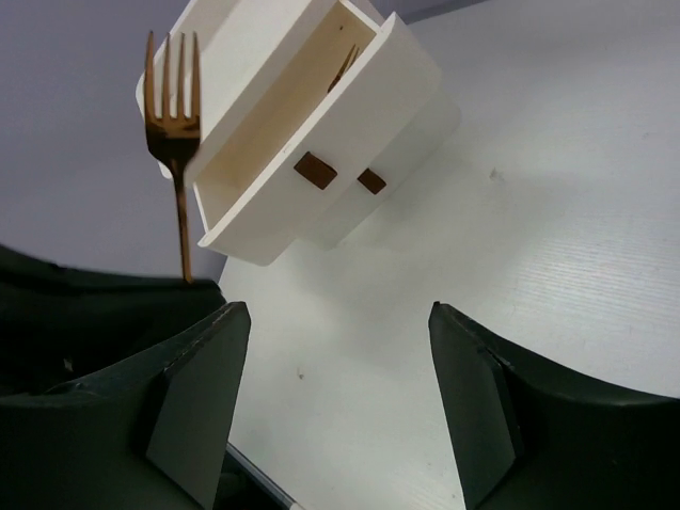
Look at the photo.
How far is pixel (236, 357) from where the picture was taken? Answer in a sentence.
From the lens, pixel (236, 357) is about 13.5 cm away.
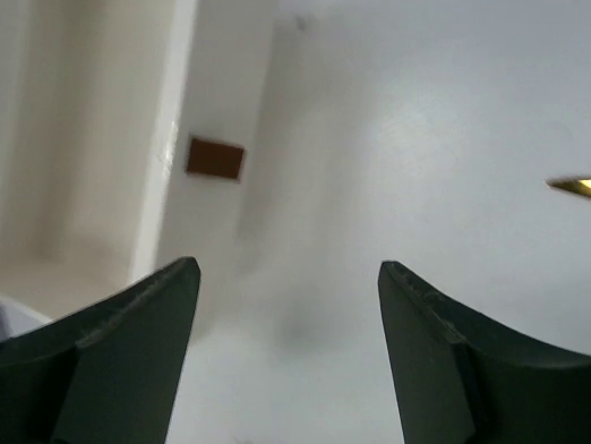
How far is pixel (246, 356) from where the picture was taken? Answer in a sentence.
From the lens, pixel (246, 356) is about 38.0 cm away.
